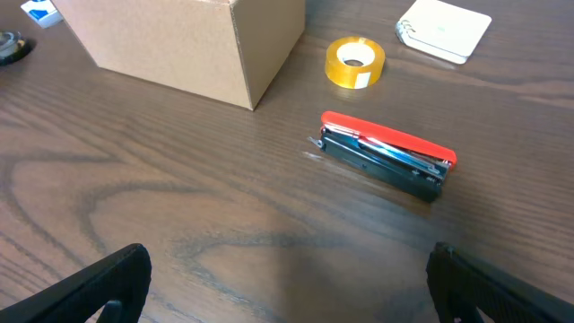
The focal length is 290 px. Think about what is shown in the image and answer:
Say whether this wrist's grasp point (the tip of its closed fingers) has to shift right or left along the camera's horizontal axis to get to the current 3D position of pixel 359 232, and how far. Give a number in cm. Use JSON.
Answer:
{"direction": "right", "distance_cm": 5.1}

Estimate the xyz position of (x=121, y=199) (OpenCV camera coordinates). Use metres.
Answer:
(-0.127, 0.031, 0.225)

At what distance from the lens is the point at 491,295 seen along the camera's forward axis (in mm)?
65

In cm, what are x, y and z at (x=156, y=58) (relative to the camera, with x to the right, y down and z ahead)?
(-11.6, -9.2, 26.3)

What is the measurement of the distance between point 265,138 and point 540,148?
21.9cm

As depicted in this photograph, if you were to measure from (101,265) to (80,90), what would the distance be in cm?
28.8

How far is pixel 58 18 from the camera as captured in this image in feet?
1.21

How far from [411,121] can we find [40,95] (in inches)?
14.27

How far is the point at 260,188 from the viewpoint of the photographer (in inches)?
8.77

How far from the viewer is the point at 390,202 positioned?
21.0cm

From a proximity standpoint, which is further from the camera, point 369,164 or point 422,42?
point 422,42

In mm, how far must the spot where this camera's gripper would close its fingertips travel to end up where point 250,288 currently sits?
103

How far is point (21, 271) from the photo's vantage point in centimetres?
20.0

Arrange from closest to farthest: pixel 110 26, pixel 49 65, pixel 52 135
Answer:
1. pixel 110 26
2. pixel 52 135
3. pixel 49 65

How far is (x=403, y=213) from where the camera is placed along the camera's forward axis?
20.4cm

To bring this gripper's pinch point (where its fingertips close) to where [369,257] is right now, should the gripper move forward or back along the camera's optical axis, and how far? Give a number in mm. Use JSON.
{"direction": "forward", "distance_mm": 95}

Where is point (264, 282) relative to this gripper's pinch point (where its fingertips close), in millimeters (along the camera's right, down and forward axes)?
(-13, 43, 91)

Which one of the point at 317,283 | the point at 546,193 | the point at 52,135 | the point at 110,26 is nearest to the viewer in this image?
the point at 317,283

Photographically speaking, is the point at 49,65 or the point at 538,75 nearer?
the point at 538,75

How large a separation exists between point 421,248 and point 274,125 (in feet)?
0.48

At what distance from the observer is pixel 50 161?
250 mm

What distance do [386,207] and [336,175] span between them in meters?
0.04

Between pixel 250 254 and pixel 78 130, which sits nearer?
pixel 250 254

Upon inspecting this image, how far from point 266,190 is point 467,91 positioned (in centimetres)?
20.4

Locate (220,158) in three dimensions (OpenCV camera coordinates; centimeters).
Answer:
(-5.3, -0.2, 24.0)

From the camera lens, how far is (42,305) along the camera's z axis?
0.06 meters

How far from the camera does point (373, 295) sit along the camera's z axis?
17.7 centimetres
